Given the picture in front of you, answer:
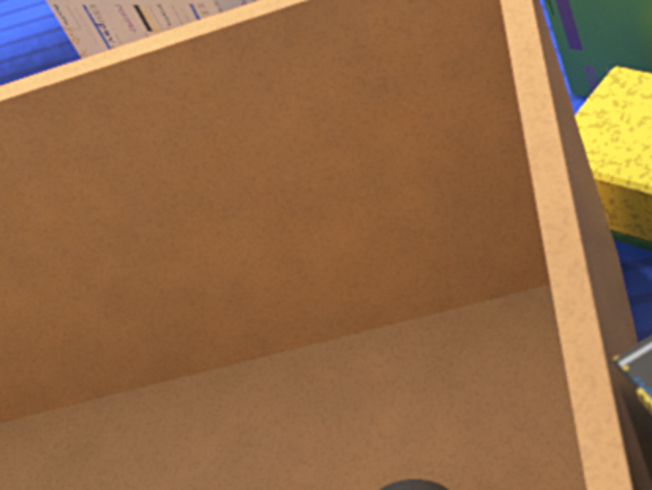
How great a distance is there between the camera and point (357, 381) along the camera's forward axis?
1.812ft

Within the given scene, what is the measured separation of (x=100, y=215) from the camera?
521 mm

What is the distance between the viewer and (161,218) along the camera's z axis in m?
0.52

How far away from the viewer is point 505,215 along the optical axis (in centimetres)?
52.3

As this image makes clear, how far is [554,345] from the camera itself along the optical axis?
52.8 centimetres

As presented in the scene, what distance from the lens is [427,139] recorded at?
0.50m

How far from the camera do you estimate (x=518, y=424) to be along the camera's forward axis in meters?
0.51

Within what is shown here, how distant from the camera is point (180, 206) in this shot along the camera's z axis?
0.52m

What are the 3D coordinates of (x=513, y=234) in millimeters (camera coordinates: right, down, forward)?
(75, -4, 531)

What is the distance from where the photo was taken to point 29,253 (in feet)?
1.76
